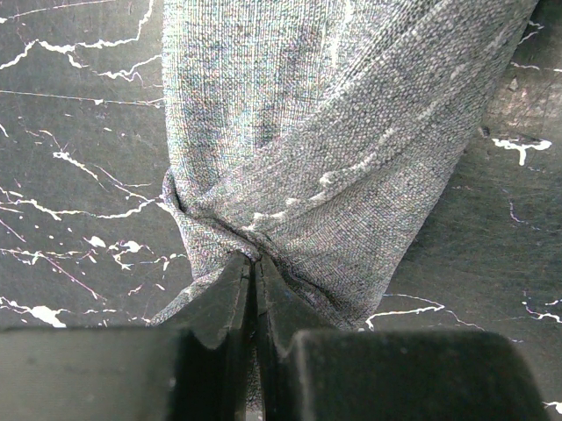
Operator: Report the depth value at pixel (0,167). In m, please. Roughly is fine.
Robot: 0.19 m.
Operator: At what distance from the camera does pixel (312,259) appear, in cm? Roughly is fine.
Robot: 14 cm.
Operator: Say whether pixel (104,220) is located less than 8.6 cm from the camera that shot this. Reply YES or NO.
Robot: NO.
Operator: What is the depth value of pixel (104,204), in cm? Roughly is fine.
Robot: 18 cm.
